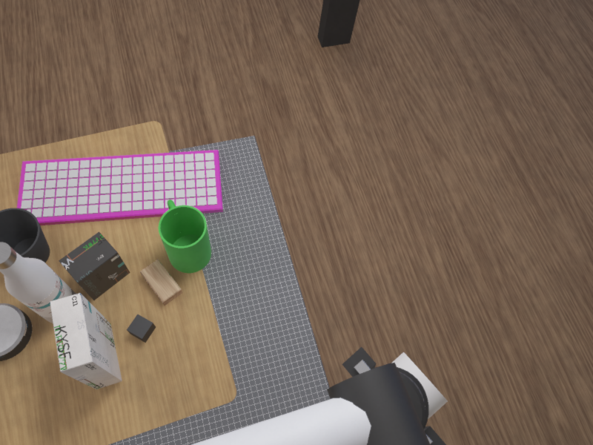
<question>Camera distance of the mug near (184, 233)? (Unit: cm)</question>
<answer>Roughly 89.2 centimetres from the viewpoint.</answer>
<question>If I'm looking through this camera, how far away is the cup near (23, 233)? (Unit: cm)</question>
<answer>Estimated at 86.1 centimetres.</answer>
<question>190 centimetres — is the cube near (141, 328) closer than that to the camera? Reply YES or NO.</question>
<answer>YES</answer>
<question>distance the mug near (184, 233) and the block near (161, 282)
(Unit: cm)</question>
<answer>Roughly 9.9 centimetres in a straight line.</answer>
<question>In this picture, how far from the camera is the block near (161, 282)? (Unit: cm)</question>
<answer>The depth is 84.1 centimetres.</answer>
